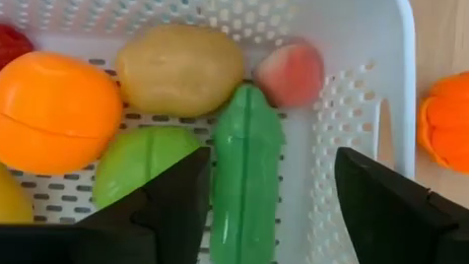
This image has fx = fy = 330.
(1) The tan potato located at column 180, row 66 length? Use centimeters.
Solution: Looks like 6 centimeters.
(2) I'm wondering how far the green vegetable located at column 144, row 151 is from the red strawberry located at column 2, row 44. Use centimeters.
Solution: Best guess: 9 centimeters.
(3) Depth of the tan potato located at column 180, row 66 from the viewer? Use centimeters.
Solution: It's roughly 14 centimeters from the lens.
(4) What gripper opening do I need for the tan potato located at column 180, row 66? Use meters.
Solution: Around 0.04 meters, I'd say.
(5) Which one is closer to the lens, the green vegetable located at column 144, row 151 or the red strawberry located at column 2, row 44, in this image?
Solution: That's the green vegetable.
